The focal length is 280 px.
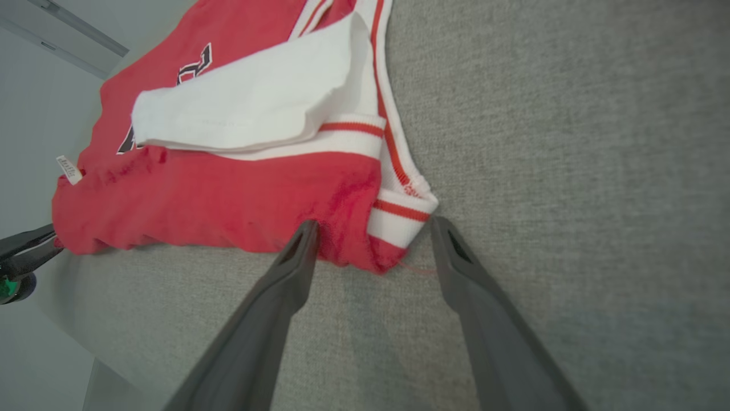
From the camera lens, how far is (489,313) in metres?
0.067

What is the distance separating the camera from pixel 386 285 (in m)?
0.102

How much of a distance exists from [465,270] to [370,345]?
0.158ft

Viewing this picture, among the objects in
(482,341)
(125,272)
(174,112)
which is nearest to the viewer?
(482,341)

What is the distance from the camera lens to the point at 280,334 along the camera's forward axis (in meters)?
0.071

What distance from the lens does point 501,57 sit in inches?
3.80

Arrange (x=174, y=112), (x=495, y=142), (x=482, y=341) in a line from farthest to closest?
(x=174, y=112) → (x=495, y=142) → (x=482, y=341)

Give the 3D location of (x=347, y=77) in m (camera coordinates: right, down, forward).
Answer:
(-0.006, -0.050, 0.112)

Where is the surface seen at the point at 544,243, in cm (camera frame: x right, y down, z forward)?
(5.2, 1.1, 7.9)

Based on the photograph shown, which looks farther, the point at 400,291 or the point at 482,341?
the point at 400,291

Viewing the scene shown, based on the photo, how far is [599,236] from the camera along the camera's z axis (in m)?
0.073

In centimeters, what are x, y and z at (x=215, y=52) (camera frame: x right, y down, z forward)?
(-10.3, -10.6, 19.6)

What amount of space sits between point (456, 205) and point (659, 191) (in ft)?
0.167

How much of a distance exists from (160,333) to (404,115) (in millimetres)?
202

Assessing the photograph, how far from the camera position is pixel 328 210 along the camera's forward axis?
0.342 feet

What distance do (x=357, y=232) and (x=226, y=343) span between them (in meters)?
0.050

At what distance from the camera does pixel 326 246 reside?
105 millimetres

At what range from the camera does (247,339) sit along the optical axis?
2.44 inches

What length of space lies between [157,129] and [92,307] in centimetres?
22.6

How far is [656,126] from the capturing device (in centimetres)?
7.0

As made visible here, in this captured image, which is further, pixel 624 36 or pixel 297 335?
pixel 297 335

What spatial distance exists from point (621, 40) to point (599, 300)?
0.244 feet
